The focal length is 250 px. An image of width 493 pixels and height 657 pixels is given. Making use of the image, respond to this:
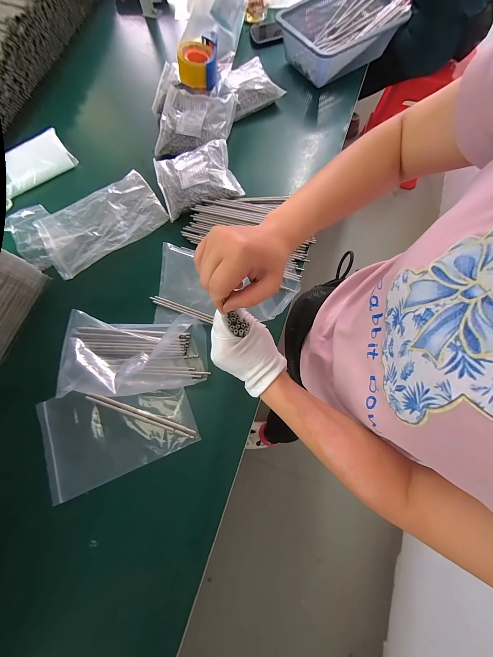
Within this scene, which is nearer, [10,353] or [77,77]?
[10,353]

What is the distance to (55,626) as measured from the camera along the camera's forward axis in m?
0.65

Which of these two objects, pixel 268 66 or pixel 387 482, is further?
pixel 268 66

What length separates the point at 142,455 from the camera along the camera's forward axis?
0.47 m

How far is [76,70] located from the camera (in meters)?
0.76

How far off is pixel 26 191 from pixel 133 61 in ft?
1.86

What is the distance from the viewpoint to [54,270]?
581 millimetres

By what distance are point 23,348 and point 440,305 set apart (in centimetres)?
77.8

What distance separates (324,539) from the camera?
1.16 metres

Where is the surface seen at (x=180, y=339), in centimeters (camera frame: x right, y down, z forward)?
(-14.3, 2.4, 52.6)

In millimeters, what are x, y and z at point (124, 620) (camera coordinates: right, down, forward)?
(-368, 879, 738)

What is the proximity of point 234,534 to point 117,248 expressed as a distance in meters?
1.30

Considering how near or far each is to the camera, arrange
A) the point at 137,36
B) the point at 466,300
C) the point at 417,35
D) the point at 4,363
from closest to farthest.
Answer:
the point at 466,300
the point at 4,363
the point at 137,36
the point at 417,35

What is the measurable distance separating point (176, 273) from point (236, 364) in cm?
34.6

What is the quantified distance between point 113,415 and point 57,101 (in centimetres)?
93.3

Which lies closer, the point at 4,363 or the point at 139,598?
the point at 4,363

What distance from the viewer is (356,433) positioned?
0.880 ft

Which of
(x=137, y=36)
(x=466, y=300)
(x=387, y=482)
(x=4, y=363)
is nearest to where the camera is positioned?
(x=466, y=300)

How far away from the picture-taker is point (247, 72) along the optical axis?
67.7cm

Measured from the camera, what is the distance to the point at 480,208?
17.0 cm

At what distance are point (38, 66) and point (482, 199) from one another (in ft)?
3.69

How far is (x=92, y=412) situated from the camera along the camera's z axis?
526 millimetres

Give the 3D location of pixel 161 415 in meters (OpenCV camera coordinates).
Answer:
(-0.171, 0.174, 0.492)
